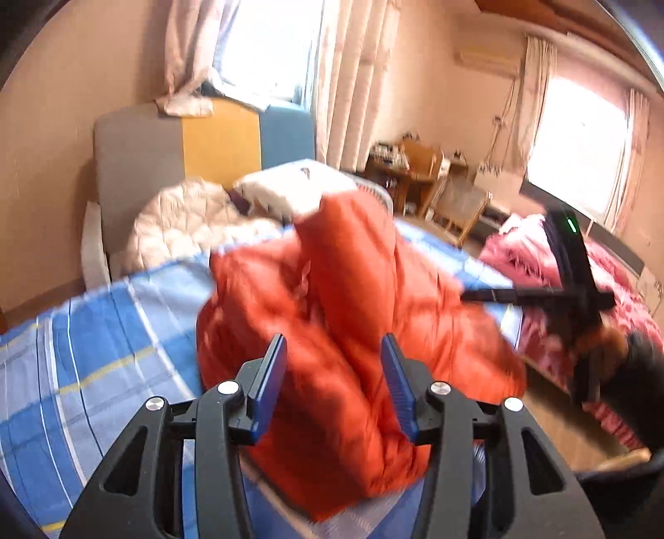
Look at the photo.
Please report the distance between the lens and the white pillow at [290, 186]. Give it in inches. Roughly 34.6 inches.
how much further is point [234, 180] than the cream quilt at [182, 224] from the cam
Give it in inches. Roughly 11.4 inches.
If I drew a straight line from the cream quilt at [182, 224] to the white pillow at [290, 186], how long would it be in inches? Roughly 15.8 inches.
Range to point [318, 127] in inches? Roughly 51.0 inches.
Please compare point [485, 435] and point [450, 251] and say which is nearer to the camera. Point [485, 435].
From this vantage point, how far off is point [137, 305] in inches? Roughly 12.4 inches.
